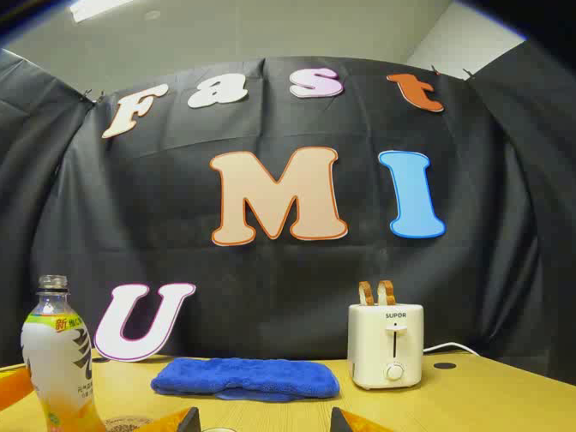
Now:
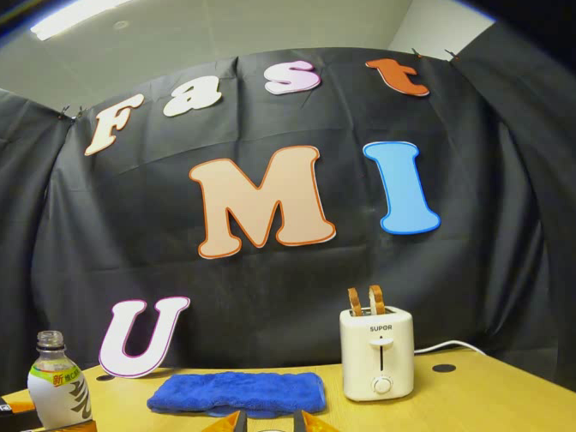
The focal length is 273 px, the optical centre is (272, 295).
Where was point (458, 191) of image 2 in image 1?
[463, 202]
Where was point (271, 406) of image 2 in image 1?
[286, 389]
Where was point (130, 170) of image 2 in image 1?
[148, 155]
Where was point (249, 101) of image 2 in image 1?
[273, 101]
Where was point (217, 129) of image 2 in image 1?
[240, 124]
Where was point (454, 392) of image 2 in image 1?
[462, 384]
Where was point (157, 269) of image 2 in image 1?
[164, 254]
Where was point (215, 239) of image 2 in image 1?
[230, 227]
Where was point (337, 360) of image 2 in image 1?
[338, 354]
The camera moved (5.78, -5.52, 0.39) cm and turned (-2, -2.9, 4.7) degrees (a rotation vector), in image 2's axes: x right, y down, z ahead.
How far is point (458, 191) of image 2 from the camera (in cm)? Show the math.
In image 1: (463, 202)
Lens distortion: too large to triangulate
Depth by eye ≈ 58.4 cm
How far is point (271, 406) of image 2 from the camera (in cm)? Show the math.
In image 1: (286, 389)
Lens distortion: too large to triangulate
Depth by eye ≈ 42.8 cm
